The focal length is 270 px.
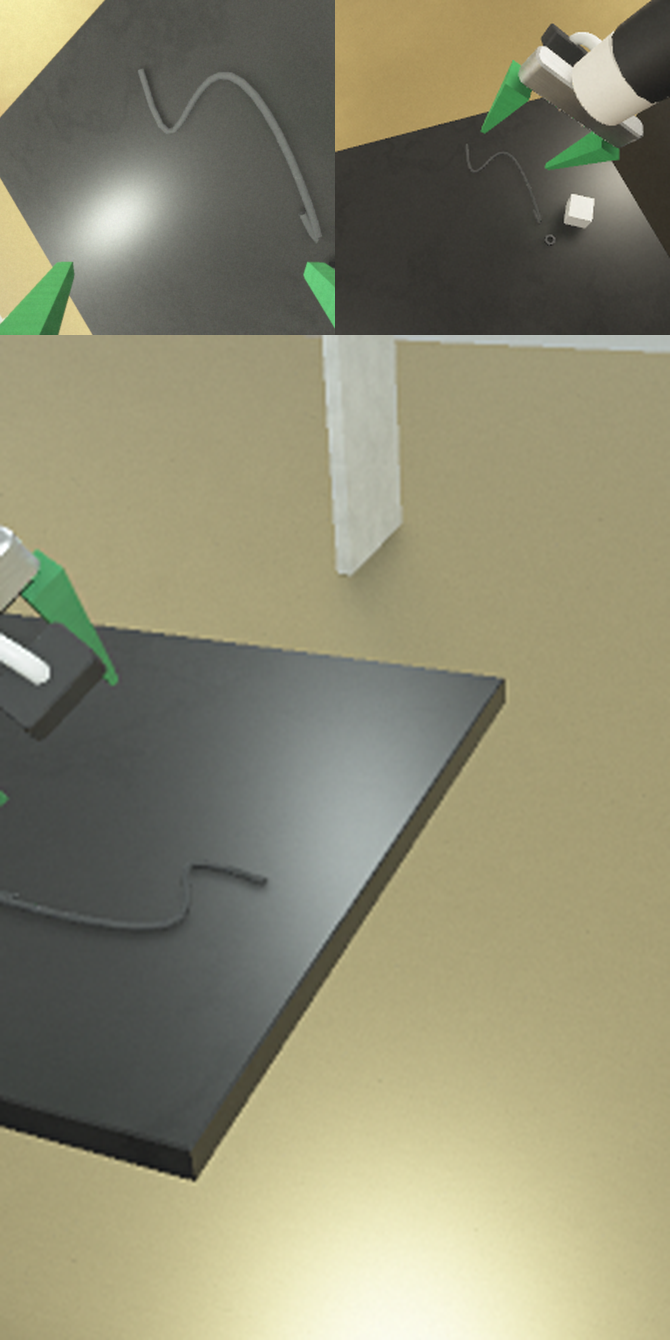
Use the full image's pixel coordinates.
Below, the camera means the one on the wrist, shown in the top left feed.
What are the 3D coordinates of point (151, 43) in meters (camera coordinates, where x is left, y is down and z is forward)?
(0.015, -0.111, 0.237)

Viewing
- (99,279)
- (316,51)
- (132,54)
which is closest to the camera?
(316,51)

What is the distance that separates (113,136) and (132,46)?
98 mm

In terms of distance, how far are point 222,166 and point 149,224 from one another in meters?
0.12

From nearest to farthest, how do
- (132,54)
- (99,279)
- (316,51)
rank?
(316,51)
(132,54)
(99,279)

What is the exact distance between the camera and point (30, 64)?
1.49m

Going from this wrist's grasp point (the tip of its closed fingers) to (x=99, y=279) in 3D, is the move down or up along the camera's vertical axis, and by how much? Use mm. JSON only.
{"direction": "down", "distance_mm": 137}

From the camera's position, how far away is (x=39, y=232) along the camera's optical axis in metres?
0.47

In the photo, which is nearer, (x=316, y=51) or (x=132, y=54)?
(x=316, y=51)

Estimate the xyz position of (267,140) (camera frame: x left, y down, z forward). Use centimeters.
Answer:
(-8.1, -2.2, 22.3)

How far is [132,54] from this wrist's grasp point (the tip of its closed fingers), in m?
0.20

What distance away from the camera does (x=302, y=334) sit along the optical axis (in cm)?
27.8

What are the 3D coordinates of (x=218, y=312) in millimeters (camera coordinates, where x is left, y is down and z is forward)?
(-61, 173, 323)

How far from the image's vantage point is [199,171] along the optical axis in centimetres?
26.3

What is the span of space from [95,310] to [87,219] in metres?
0.20

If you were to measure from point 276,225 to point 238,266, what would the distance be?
0.221ft

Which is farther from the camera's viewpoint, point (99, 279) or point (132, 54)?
point (99, 279)

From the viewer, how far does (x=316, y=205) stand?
22.4cm

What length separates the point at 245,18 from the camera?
198mm

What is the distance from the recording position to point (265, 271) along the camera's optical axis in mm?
270

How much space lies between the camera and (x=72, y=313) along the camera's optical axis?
2452 millimetres

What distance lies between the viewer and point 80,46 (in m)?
0.27

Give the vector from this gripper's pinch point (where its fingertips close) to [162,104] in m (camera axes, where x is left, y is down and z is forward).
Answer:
(0.015, -0.107, 0.131)

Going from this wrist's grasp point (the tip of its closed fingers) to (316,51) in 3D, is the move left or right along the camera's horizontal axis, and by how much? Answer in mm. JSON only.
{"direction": "right", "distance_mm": 89}

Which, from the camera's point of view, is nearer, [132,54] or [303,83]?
[303,83]

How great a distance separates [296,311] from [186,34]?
0.28 m

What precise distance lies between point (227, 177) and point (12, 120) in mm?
325
